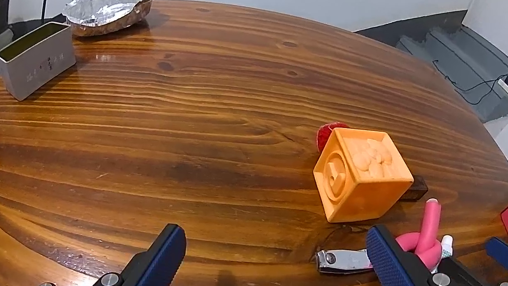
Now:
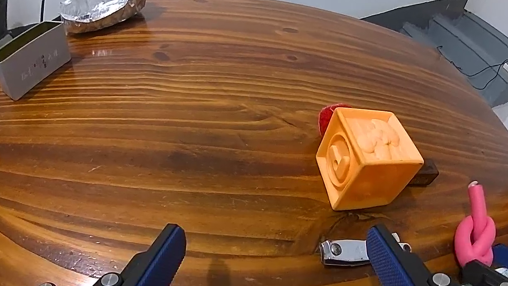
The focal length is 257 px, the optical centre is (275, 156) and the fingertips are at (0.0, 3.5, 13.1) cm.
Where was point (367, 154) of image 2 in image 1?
[361, 172]
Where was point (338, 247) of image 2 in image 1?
[332, 256]
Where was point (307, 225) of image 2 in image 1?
[303, 235]
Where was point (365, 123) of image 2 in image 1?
[360, 142]
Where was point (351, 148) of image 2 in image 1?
[347, 166]
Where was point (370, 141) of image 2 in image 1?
[365, 160]
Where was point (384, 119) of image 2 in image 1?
[378, 139]
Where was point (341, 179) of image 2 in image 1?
[337, 194]
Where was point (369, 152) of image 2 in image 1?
[364, 170]
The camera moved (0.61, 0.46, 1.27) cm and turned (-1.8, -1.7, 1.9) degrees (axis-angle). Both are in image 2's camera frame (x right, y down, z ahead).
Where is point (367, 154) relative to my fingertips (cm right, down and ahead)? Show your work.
Same point in image 1: (361, 172)
Lens distortion: small
Without the rotation = (361, 172) rotated by (1.8, 1.7, -1.9) degrees = (370, 161)
Parallax in y = 161 - 154 = 7 px, too small to triangulate
Estimated depth ≈ 15.1 cm
Right of the camera ≈ 5.6 cm
Down from the camera ≈ -0.1 cm
Offset = (right, down, depth) - fingertips = (5.6, -0.1, 15.1) - (0.0, 3.5, 13.1) = (5.6, -3.6, 2.0) cm
Is that point where the fingertips would close? no
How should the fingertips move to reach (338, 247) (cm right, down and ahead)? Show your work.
Same point in image 1: (332, 256)
Lens distortion: small
Without the rotation = (332, 256) rotated by (1.8, 1.7, -1.9) degrees = (342, 245)
Parallax in x = 342 - 338 = 4 px, too small to triangulate
Estimated depth ≈ 14.5 cm
Right of the camera ≈ 3.8 cm
Down from the camera ≈ 5.5 cm
Offset = (right, down, depth) - fingertips = (3.8, 5.5, 14.5) - (0.0, 3.5, 13.1) = (3.8, 2.0, 1.4) cm
Is that point where the fingertips would close? no
